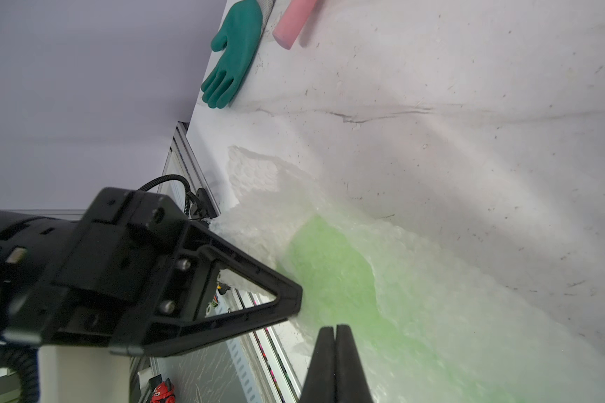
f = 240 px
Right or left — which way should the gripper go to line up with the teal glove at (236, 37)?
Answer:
left
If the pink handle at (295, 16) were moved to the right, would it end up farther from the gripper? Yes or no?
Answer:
no
